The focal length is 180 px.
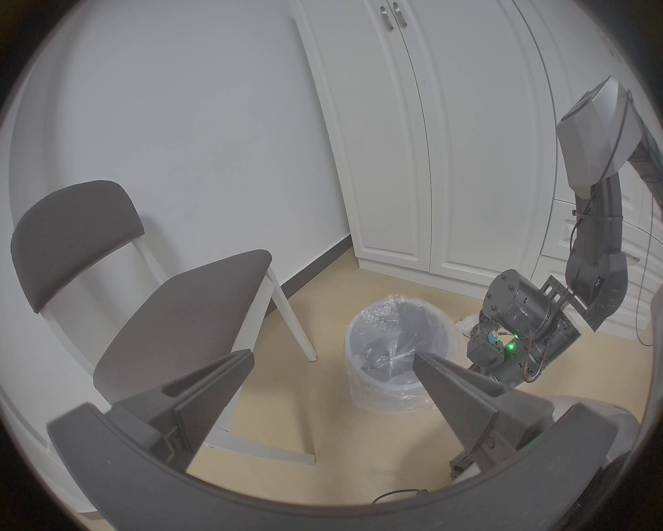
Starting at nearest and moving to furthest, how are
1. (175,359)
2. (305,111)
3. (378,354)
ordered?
(175,359) < (378,354) < (305,111)

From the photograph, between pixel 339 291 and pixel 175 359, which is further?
pixel 339 291

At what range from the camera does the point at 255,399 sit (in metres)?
0.501

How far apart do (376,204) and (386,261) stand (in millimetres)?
284

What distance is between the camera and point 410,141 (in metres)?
0.490

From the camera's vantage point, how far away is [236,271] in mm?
329

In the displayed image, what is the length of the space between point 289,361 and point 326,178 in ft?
3.147

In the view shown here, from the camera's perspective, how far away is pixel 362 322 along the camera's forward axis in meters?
0.412

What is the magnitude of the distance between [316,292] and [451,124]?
35.62 inches

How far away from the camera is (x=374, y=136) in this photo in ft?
1.819

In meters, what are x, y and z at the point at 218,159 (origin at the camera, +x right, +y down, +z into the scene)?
(-0.435, -0.410, 0.556)

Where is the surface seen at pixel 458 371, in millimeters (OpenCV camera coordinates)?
(56, 46, 61)

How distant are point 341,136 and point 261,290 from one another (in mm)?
671

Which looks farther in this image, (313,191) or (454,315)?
(313,191)

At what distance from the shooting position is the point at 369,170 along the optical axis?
0.651m

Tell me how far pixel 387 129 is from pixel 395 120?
0.043 m

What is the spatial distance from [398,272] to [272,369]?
0.707m

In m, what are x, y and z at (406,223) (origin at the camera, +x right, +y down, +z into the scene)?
(0.300, -0.172, 0.679)

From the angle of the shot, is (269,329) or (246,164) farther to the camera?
(269,329)

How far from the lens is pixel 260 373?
1.937 feet

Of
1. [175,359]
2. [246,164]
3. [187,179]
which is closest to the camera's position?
[175,359]

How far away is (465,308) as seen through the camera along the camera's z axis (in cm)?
61.2

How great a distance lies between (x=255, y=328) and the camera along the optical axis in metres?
0.279
